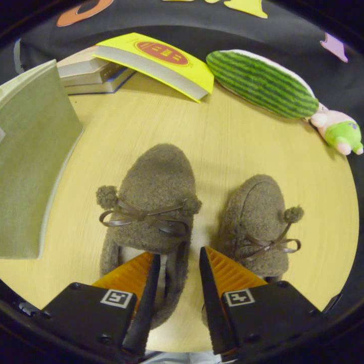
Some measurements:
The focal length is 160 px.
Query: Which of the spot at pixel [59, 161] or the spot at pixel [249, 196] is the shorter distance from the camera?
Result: spot at pixel [249, 196]
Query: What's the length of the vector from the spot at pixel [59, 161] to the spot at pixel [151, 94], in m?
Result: 0.262
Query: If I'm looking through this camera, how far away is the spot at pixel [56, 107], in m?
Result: 0.150
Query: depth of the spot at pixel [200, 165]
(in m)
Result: 0.244
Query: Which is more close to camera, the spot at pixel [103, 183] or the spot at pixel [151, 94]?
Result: spot at pixel [103, 183]
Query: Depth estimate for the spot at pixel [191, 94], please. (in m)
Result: 0.300
